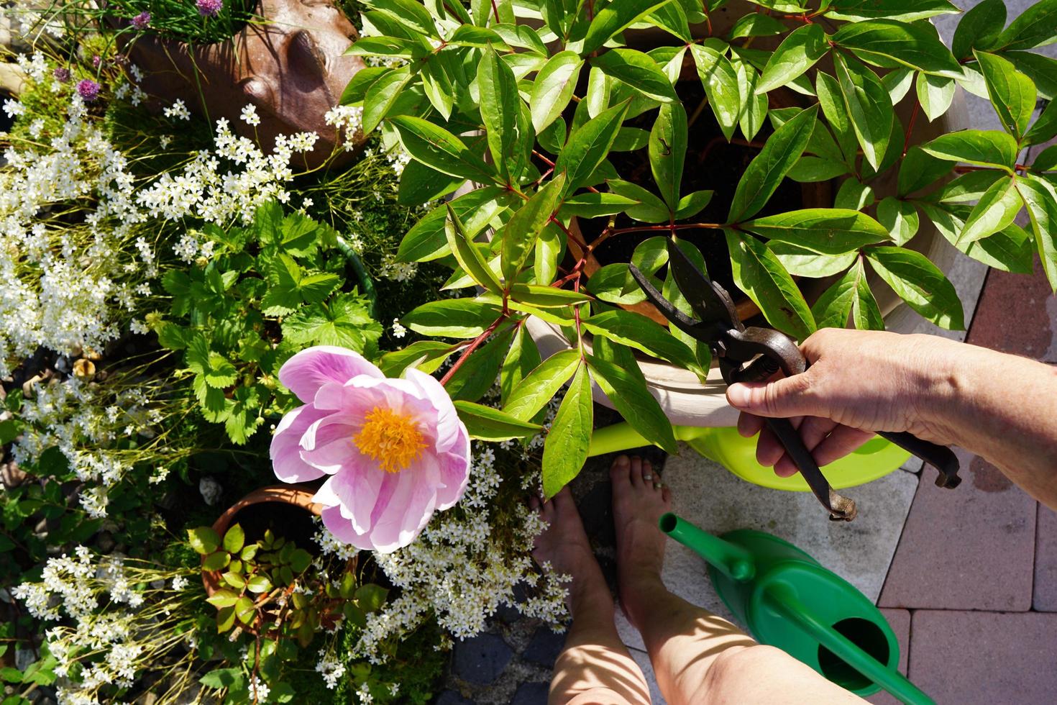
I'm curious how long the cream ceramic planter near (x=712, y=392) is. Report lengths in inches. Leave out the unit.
14.0

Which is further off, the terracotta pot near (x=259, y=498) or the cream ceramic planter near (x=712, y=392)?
terracotta pot

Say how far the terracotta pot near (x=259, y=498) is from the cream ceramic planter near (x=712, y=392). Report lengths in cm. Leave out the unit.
51.0

